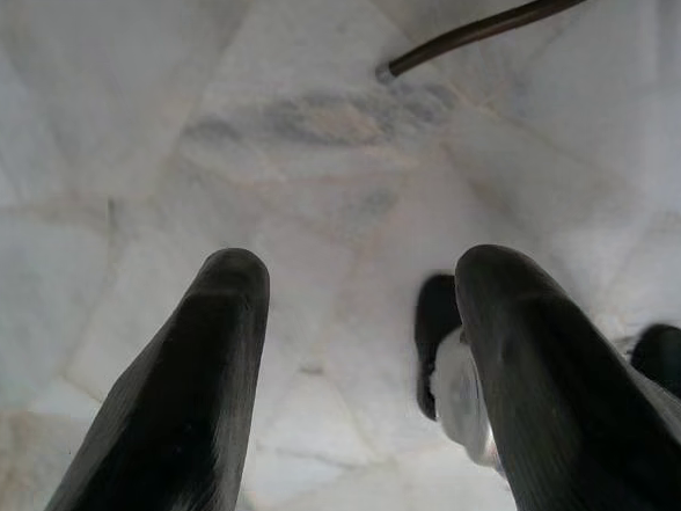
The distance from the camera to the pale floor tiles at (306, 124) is 65.5 cm.
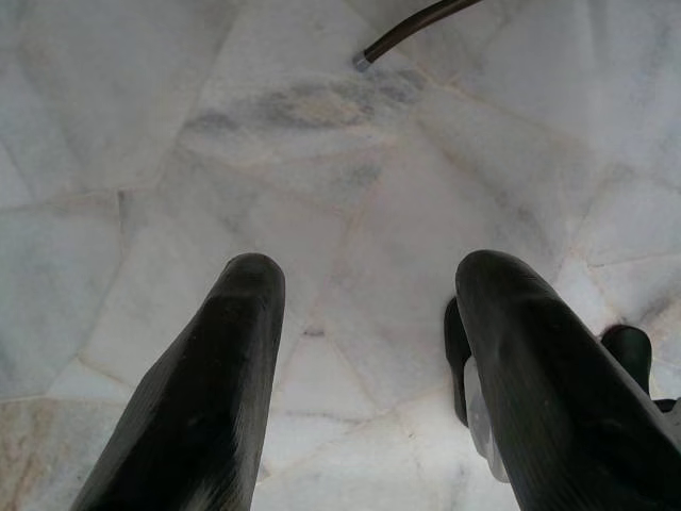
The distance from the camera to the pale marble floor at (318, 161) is 67.4 cm.
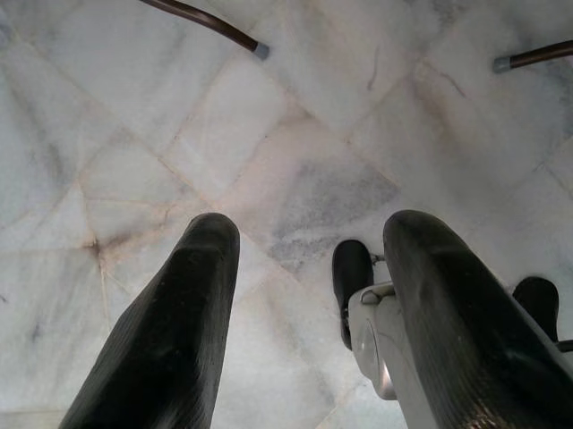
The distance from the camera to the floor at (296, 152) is 66.8 cm.
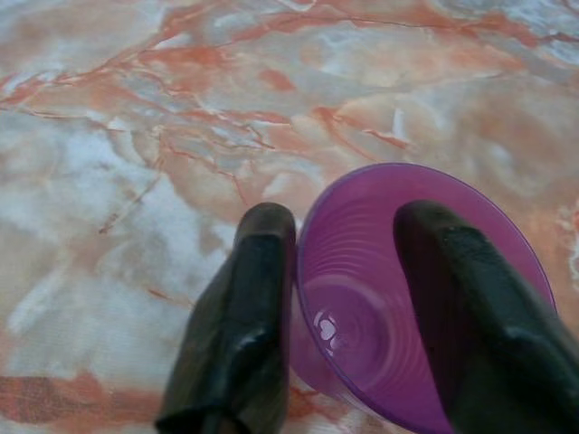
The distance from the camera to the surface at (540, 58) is 34.2 cm.
